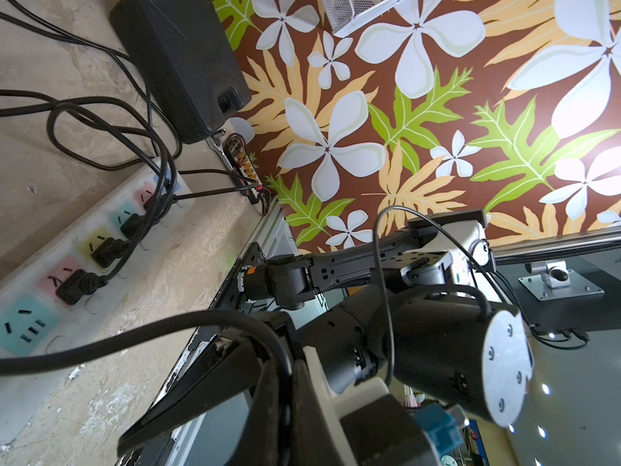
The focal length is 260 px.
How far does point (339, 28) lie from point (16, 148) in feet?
1.61

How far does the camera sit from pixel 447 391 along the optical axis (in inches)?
6.27

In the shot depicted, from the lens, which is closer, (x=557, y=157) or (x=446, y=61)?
(x=446, y=61)

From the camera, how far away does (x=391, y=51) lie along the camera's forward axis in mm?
534

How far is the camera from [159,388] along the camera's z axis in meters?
0.31

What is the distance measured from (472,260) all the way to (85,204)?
0.46m

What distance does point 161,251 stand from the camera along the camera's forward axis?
13.84 inches

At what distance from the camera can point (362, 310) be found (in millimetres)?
217

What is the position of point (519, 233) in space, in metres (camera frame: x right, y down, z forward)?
(0.506, 0.000, 0.685)

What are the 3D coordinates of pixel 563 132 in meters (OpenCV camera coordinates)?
(0.498, -0.188, 0.562)

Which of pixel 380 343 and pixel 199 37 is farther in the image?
pixel 199 37

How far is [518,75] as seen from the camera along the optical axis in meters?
0.53

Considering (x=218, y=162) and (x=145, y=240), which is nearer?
(x=145, y=240)

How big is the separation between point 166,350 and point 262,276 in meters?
0.19

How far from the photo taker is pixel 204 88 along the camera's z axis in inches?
16.33

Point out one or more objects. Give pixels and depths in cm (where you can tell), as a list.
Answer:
- white power strip (50, 290): 20.3 cm
- black cord (160, 331)

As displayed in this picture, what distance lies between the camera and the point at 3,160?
0.21 m
